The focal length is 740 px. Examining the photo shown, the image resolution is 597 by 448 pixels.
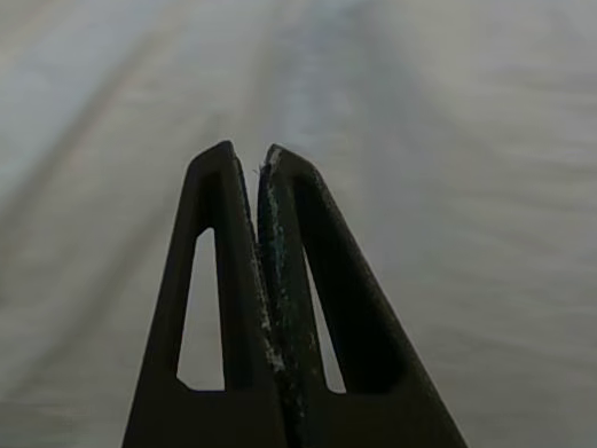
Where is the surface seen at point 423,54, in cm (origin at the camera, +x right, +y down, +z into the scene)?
(4.7, -6.6, 29.1)

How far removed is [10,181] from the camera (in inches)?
12.65

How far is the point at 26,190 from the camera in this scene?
324mm

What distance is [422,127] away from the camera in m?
0.291

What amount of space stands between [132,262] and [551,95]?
193 millimetres

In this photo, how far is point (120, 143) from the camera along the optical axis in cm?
33.1

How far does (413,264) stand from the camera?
0.970 ft

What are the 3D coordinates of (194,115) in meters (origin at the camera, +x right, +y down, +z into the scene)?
(-0.048, -0.050, 0.332)

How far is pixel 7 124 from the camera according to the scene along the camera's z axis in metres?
0.328

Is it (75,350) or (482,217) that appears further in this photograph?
(75,350)

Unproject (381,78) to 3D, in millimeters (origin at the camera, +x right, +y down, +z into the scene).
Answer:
(31, -57, 294)

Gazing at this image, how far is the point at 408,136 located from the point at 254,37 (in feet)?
0.303

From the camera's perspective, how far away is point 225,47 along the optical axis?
337mm

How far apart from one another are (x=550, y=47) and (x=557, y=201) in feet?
0.194

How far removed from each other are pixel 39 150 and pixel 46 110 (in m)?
0.020

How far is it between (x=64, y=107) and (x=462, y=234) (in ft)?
0.597

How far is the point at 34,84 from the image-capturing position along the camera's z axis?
0.336m

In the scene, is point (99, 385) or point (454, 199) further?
point (99, 385)

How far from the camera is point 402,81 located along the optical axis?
292 millimetres

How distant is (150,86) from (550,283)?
0.615 feet

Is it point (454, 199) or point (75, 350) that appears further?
point (75, 350)
